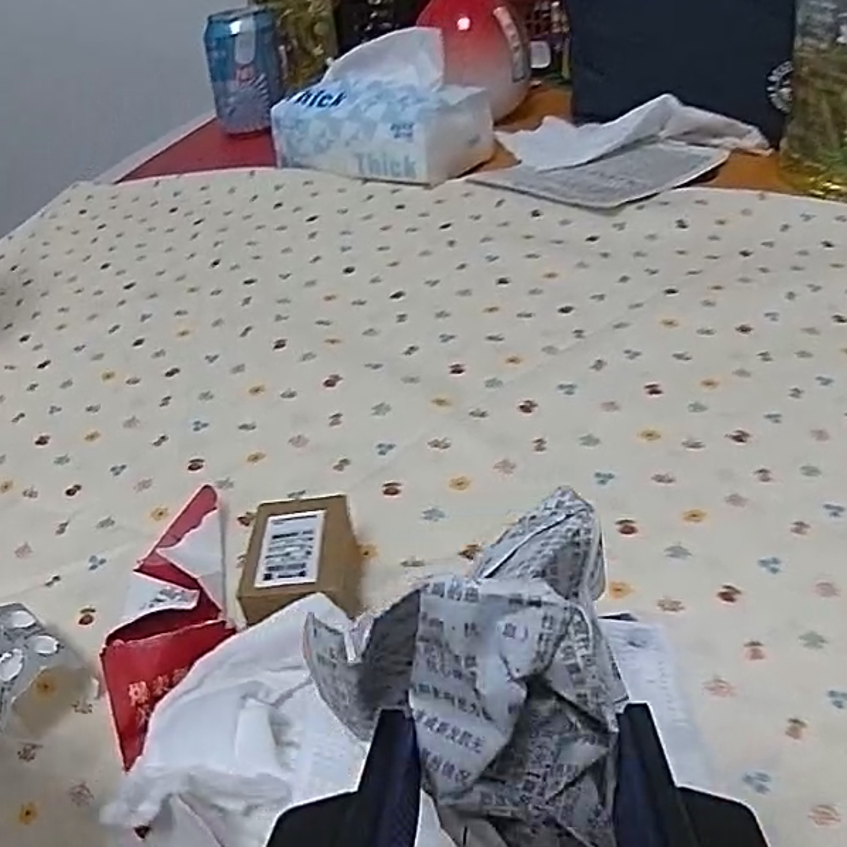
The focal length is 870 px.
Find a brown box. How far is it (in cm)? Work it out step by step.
Location: (298, 541)
Edges: (242, 566), (359, 553)
Span in pixels = sqrt((359 - 242)**2 + (566 - 553)**2) = 118 px
Physical span ~ 3.8 cm
Distance = focal length * physical span / span in pixels = 870 * 3.8 / 118 = 28.0 cm
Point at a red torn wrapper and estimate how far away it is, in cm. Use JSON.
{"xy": [172, 619], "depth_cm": 26.2}
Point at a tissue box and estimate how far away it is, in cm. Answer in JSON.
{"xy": [384, 114], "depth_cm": 53.5}
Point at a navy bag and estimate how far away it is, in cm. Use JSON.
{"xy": [684, 4], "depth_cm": 56.1}
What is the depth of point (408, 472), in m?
0.338
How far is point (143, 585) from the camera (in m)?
0.290
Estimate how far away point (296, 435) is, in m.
0.360
